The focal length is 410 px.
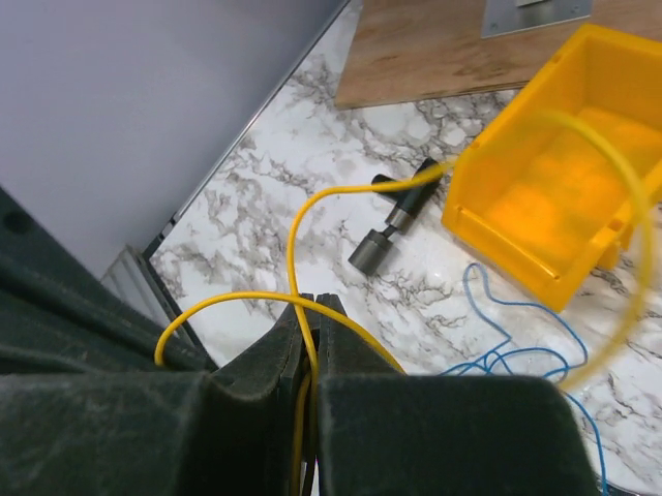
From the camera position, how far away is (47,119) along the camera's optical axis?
49.4 centimetres

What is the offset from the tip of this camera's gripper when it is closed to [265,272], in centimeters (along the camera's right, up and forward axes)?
(-7.4, -0.6, 33.0)

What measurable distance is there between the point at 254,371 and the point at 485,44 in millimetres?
454

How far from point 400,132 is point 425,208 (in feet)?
0.342

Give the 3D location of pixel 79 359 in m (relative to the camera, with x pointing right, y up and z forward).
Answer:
(-0.072, -0.031, 0.113)

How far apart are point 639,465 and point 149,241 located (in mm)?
657

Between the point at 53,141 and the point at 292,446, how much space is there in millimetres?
589

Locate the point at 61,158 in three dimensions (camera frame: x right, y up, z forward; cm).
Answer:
(-35.5, 12.0, 52.4)

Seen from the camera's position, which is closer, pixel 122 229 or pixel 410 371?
pixel 410 371

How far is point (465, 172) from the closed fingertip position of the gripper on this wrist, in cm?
21.4

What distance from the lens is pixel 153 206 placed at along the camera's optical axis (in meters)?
0.634

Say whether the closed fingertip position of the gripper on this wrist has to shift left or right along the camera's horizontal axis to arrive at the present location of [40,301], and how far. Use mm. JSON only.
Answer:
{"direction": "left", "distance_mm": 82}

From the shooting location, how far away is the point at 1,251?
119mm

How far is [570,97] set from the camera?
0.333m

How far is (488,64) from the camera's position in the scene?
412mm

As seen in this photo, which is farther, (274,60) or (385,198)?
(274,60)

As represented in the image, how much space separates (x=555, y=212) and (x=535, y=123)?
7.5cm

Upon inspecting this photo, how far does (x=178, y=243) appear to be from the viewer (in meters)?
0.584

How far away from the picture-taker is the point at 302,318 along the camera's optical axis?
0.371ft

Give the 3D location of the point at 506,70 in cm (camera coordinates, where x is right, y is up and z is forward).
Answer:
(17.1, 17.8, 40.0)

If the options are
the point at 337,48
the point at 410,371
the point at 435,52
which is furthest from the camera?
the point at 337,48

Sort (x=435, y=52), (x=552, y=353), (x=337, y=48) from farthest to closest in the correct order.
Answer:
1. (x=337, y=48)
2. (x=435, y=52)
3. (x=552, y=353)

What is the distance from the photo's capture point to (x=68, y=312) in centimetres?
12.1

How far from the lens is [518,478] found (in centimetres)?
2.9

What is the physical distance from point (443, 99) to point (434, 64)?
0.043 metres

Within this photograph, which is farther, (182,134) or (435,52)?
(182,134)

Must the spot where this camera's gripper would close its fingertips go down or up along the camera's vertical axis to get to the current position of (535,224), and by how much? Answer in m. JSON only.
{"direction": "up", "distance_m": 0.041}
